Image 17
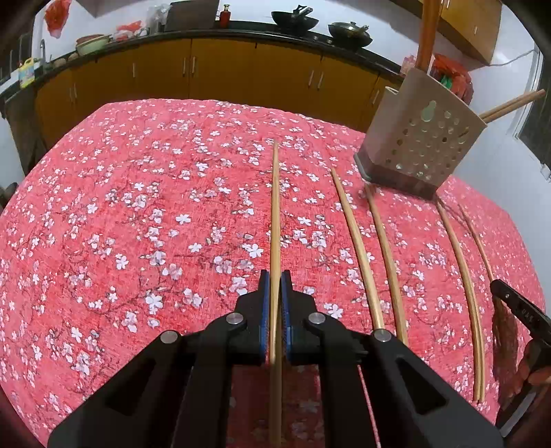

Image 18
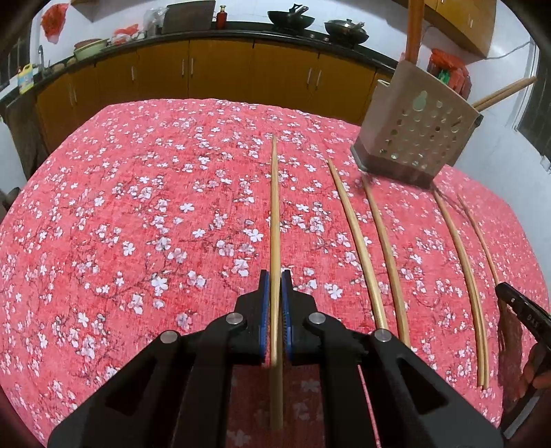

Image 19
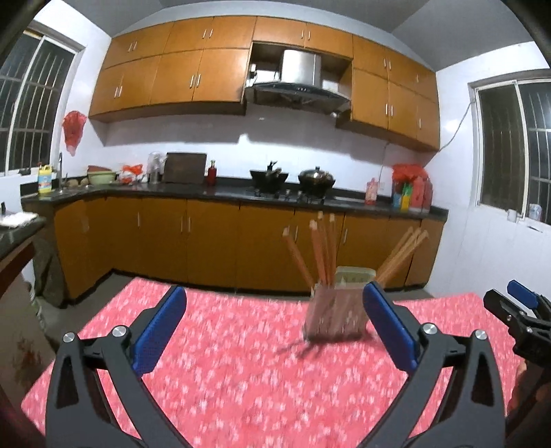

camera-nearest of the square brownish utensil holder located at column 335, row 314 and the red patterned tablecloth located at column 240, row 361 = red patterned tablecloth
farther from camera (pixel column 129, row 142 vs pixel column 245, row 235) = pixel column 129, row 142
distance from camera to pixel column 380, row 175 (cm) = 206
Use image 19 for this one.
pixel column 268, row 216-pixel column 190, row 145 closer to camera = pixel column 268, row 216
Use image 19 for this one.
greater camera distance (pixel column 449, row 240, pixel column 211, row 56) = pixel column 449, row 240
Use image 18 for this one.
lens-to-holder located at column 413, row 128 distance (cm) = 18
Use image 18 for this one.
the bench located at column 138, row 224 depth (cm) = 14
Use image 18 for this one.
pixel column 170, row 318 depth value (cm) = 10
